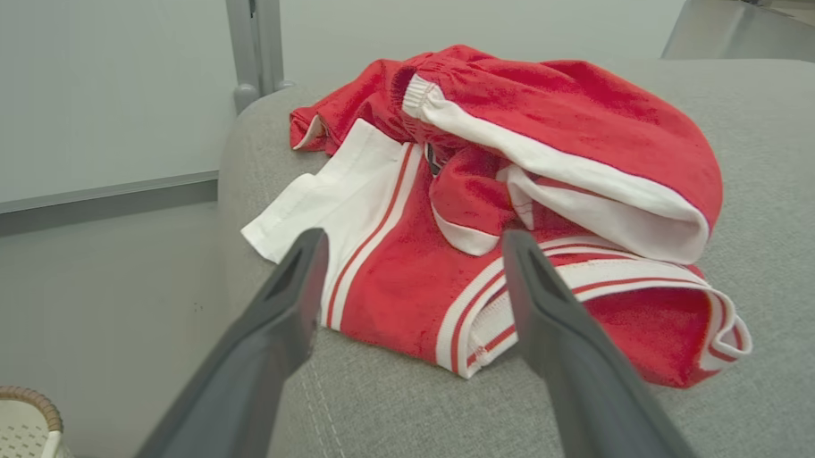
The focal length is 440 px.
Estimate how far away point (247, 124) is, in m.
0.442
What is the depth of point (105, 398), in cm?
52.7
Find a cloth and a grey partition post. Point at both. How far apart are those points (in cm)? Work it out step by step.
Cloth: at (482, 144), depth ≈ 22.6 cm
Grey partition post: at (239, 19), depth ≈ 66.5 cm
Difference across the image ≈ 38.2 cm
Depth difference = 66.5 - 22.6 = 43.9 cm
Distance = √(difference across the image² + depth difference²) = √(38.2² + 43.9²) = 58.2 cm
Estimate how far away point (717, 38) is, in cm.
239.6
